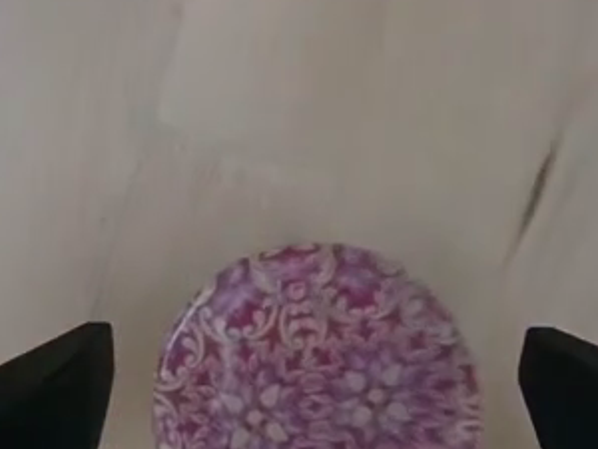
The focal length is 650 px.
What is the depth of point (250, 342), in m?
0.114
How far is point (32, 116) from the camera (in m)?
0.165
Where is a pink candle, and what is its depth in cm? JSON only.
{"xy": [317, 400], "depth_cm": 11.2}
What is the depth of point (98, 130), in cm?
16.5
